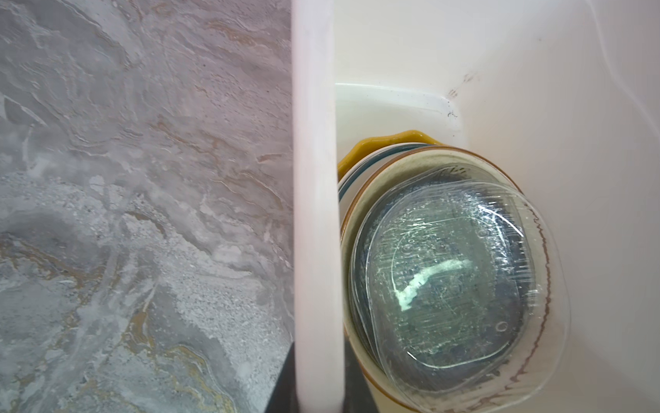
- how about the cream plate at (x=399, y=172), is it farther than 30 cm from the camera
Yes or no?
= No.
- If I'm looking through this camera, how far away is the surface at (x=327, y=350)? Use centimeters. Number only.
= 6.6
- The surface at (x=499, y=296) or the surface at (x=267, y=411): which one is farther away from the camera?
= surface at (x=499, y=296)
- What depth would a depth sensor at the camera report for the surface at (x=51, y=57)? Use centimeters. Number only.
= 22.4
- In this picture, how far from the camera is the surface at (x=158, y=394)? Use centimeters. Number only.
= 20.5
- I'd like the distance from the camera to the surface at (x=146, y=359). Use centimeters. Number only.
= 20.7
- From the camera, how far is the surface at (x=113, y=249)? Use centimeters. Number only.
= 21.3
